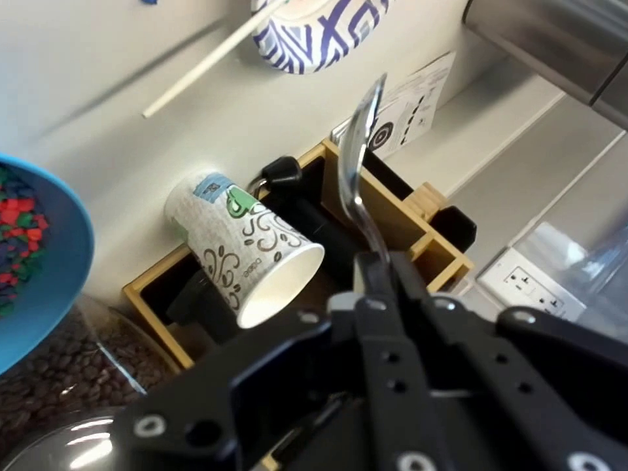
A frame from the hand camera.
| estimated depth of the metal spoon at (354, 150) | 17.5 centimeters. |
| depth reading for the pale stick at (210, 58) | 22.9 centimeters. |
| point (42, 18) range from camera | 21.3 centimeters. |
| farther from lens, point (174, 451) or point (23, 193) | Point (23, 193). |
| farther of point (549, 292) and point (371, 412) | Point (549, 292). |
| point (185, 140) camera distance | 34.3 centimeters. |
